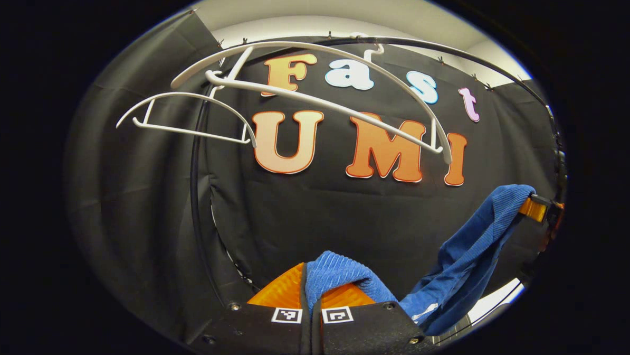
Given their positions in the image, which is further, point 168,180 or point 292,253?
point 292,253

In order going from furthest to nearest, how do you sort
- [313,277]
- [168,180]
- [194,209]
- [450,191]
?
[450,191], [168,180], [194,209], [313,277]

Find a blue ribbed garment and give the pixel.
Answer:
(461, 259)

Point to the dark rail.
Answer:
[450, 49]

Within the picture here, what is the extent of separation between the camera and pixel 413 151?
0.655 meters

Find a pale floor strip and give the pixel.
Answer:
(495, 301)

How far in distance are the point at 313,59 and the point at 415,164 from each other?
75.1cm

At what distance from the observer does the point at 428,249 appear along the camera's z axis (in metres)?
0.661

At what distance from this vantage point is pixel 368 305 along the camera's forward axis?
66 millimetres

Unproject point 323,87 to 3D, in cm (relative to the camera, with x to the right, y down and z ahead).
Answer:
(3.8, -46.2, 66.4)

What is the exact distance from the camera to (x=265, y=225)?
0.736m

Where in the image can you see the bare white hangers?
(313,95)

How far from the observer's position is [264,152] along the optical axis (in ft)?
2.334

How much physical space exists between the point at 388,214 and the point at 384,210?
0.030 metres

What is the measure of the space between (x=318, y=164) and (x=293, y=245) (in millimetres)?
442

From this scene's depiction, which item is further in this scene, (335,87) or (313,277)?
(335,87)

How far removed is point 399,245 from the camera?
0.678 metres

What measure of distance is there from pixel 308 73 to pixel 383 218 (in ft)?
2.740

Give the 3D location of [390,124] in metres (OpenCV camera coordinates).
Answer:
(0.328, -0.261, 0.653)

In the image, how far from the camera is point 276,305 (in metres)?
0.069

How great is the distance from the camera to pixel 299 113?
0.683m
